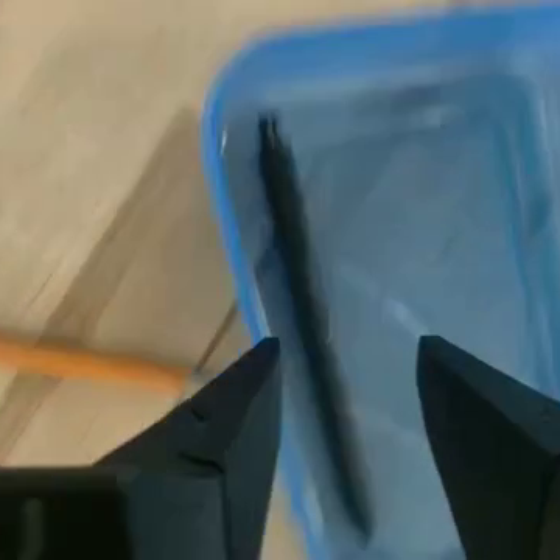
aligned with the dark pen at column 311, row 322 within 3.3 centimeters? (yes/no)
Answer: Yes.
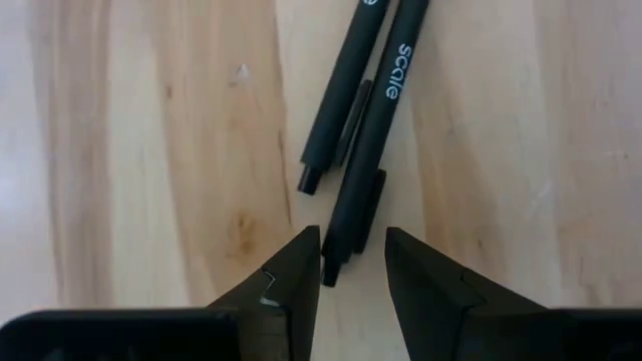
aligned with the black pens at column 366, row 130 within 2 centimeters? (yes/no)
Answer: No.
